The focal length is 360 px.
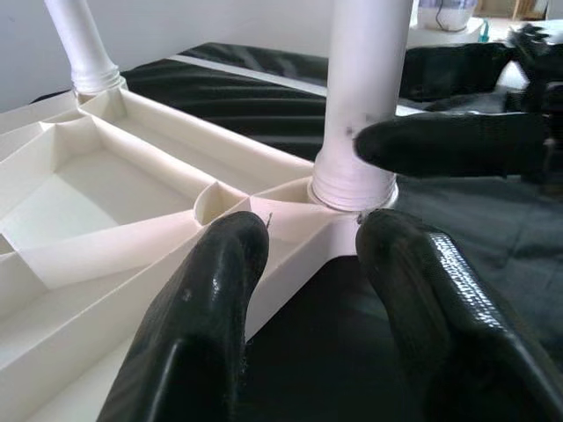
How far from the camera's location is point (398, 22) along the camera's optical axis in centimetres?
14.2

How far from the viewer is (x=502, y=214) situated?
0.251 m

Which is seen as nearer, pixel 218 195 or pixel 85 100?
pixel 218 195

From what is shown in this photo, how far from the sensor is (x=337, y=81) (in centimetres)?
16.2

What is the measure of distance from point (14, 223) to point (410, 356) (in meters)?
0.261

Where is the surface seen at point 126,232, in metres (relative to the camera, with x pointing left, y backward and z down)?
(0.092, -0.202, 0.012)

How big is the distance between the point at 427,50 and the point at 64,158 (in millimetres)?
283

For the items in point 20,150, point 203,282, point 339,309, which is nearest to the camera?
point 203,282

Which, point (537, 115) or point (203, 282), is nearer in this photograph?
point (203, 282)

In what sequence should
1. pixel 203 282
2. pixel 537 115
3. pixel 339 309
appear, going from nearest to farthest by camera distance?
pixel 203 282 → pixel 537 115 → pixel 339 309

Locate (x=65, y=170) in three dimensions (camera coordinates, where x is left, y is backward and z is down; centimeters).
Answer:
(18.0, -28.6, -3.3)

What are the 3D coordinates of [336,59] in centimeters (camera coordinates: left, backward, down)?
(-2.2, -15.8, -6.8)

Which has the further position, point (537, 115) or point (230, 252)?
point (537, 115)

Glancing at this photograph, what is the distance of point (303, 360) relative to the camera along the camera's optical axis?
177 mm

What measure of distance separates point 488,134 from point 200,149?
0.709 feet

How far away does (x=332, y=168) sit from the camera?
18.7 centimetres

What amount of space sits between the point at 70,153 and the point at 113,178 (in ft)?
0.186

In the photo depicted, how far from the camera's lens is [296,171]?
237mm

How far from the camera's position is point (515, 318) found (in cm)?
5.7

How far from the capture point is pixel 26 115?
12.03 inches

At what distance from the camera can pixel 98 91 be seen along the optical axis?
1.103 ft

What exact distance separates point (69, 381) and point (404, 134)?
0.604ft

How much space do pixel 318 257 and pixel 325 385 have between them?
67mm
